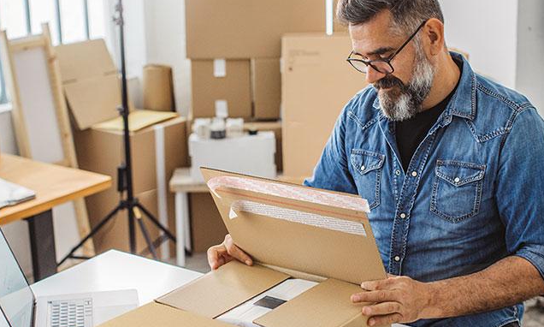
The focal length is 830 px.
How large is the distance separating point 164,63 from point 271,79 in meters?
0.86

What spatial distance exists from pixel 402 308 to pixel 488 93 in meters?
0.61

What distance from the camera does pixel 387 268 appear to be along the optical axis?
6.83 feet

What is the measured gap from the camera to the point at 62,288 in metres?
2.07

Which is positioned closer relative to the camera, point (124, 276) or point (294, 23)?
point (124, 276)

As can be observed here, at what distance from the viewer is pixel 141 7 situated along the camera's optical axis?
462 centimetres

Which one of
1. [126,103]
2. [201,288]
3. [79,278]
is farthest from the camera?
[126,103]

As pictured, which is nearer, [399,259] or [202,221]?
[399,259]

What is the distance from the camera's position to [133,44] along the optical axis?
471 cm

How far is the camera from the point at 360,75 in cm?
393

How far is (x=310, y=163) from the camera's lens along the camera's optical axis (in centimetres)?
404

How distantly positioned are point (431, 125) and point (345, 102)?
188 centimetres

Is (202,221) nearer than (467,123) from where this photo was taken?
No

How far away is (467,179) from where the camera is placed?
6.40 feet

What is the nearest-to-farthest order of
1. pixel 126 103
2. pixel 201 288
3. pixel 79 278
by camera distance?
pixel 201 288 < pixel 79 278 < pixel 126 103

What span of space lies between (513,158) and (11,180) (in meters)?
2.02

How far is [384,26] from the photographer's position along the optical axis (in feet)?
6.25

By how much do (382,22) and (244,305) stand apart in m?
0.72

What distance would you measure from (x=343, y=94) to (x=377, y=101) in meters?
1.79

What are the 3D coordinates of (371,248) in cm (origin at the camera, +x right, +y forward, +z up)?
(20, 165, -17)

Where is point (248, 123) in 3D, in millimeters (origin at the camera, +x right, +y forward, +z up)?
(-120, 4195, 202)

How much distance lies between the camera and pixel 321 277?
180cm

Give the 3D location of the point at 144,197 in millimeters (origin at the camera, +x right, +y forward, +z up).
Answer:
(-642, 4157, -171)
